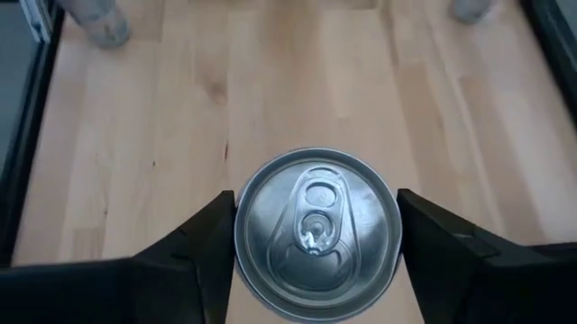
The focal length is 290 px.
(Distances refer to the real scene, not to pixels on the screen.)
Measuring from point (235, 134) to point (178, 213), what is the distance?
0.118 meters

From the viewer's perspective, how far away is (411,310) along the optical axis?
31.8 centimetres

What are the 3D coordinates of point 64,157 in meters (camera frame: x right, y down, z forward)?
(-0.274, -0.006, 0.355)

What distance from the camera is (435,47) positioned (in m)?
0.442

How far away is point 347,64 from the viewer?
0.423 meters

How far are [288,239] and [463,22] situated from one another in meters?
0.522

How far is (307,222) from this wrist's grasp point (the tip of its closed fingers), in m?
0.012

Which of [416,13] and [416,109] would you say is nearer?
[416,109]

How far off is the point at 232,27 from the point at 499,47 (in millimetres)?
411

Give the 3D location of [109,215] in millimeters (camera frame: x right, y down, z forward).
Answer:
(-206, 61, 334)

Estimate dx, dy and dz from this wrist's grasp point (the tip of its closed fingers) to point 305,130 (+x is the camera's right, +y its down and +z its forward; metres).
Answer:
(0.011, -0.061, 0.274)

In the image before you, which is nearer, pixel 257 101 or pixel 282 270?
pixel 282 270

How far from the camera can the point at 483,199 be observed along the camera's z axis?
364mm

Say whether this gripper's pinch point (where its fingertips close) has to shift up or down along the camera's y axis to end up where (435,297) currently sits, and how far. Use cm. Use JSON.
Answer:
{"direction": "down", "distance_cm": 1.8}

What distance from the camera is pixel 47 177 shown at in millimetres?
345

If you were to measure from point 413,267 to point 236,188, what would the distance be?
281 mm

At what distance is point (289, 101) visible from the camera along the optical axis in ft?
1.301

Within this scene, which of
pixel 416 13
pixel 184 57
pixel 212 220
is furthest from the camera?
pixel 416 13

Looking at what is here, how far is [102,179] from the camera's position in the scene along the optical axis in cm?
34.7

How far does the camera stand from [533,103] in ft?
1.364

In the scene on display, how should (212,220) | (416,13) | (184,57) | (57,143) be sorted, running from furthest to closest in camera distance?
(416,13) > (184,57) > (57,143) > (212,220)

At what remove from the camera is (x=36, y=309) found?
37 millimetres

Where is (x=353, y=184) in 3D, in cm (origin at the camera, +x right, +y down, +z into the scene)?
(2.3, 0.8, 10.2)

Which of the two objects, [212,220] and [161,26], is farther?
[161,26]

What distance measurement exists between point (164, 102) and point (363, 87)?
0.272 m

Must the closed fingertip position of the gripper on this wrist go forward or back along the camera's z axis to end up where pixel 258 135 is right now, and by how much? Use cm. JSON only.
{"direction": "forward", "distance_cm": 26.8}
